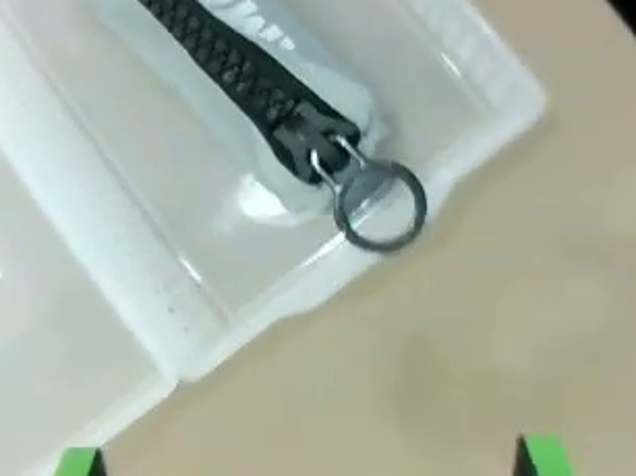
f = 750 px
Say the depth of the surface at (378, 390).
40.8 centimeters

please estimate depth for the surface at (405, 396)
40.6 centimeters

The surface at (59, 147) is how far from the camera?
39.0 centimeters

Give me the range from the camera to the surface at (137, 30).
39.7 centimeters

